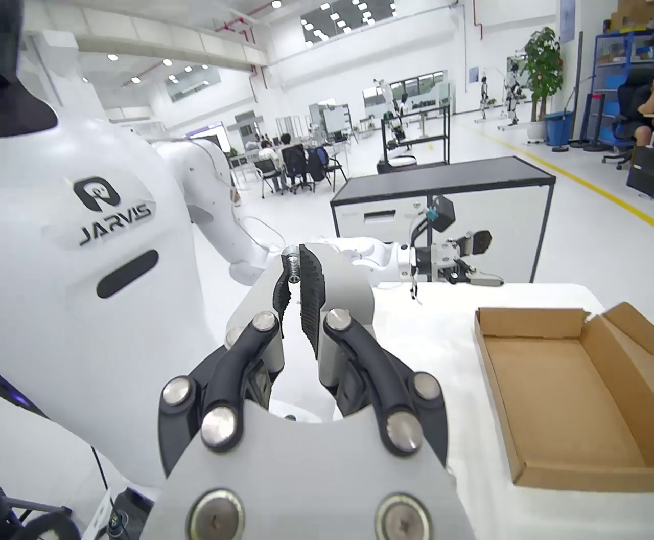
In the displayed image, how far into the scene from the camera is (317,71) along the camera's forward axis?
5.90 meters

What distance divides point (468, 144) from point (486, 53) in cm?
226.8

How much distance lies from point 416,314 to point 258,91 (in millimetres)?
7277

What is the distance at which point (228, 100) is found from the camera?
19.570ft

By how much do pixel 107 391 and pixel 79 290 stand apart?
0.409 feet

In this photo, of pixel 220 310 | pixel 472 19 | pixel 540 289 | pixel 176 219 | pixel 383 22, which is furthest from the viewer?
pixel 383 22

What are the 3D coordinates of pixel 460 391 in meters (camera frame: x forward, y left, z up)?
(0.452, -0.279, -0.248)

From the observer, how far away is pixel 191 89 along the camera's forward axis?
565.8 centimetres

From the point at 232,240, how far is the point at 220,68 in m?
7.25

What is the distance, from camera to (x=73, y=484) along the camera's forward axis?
3.569ft

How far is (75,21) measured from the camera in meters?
3.31

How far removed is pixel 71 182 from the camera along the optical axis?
8.34 inches

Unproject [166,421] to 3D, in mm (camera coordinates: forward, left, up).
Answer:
(63, 39, -42)

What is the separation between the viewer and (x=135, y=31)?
404.2cm

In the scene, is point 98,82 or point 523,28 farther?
point 98,82

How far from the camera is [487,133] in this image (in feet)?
14.69

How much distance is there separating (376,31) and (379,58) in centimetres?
53.2

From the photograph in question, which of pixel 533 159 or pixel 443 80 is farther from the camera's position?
pixel 443 80

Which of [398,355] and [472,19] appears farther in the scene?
[472,19]

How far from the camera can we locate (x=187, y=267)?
33.0 cm

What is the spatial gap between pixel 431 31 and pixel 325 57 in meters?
2.40

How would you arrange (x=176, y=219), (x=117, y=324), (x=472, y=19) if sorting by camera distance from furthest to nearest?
(x=472, y=19) → (x=176, y=219) → (x=117, y=324)

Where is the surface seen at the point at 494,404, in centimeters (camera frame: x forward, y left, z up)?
(41.5, -32.3, -25.5)
